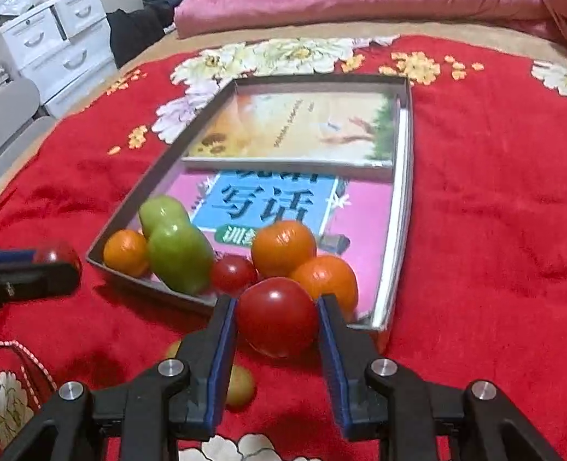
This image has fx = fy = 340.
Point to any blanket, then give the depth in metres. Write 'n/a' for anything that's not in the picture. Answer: (528, 272), 0.185 meters
